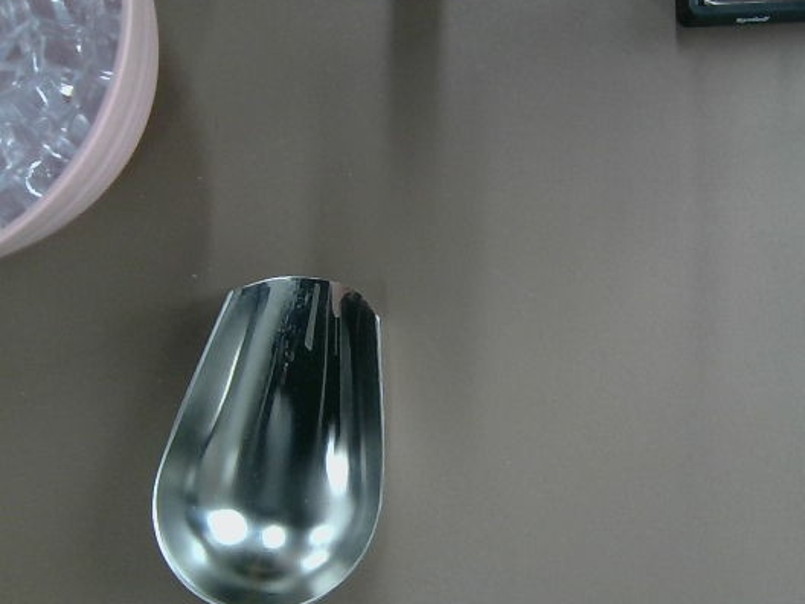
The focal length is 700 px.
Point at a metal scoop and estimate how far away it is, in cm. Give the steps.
Location: (269, 479)
Endpoints: (168, 446), (375, 519)
Size in the image = √((375 - 168)² + (519 - 446)²) = 219 px
Physical size ≈ 9.7 cm
Depth = focal length × physical size / size in the image = 700 × 9.7 / 219 = 31.0 cm
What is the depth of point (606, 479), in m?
0.35
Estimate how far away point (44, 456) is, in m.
0.34
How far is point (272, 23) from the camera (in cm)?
34.1
